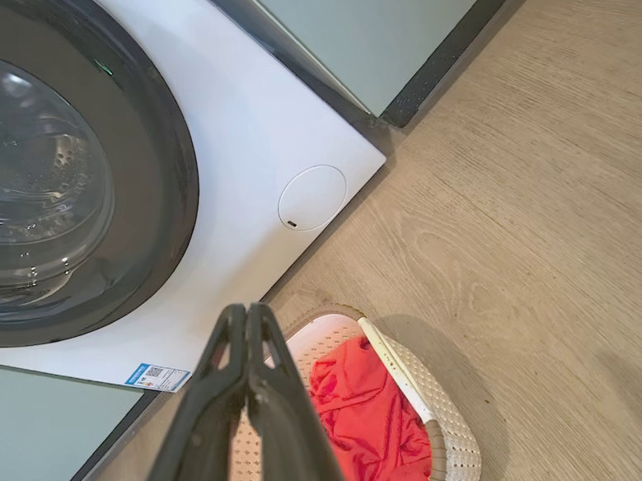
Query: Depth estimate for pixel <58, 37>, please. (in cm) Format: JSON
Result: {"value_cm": 33.1}
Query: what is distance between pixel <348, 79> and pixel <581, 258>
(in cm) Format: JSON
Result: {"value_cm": 33.8}
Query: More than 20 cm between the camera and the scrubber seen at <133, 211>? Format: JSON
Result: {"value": null}
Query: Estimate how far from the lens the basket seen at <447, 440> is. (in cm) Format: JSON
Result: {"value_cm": 34.5}
